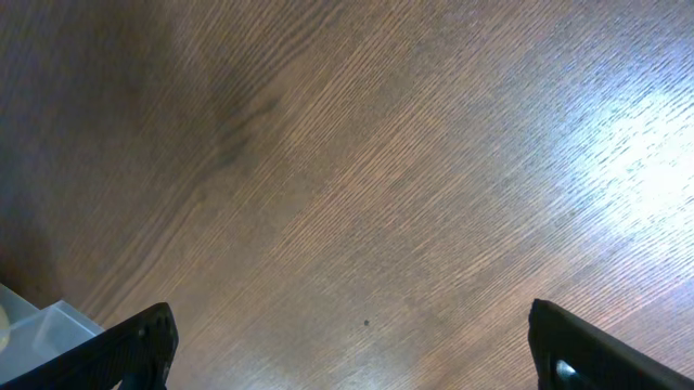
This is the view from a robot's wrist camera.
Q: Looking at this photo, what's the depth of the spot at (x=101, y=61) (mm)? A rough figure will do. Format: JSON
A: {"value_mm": 261}
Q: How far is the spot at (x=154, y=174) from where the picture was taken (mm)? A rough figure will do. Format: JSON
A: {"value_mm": 283}
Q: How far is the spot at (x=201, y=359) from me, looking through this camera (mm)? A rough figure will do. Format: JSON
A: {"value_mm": 336}
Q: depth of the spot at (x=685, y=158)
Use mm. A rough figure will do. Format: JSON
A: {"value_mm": 208}
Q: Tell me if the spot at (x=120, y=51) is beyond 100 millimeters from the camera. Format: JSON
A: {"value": true}
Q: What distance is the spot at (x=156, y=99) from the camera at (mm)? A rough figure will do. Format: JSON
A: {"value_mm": 262}
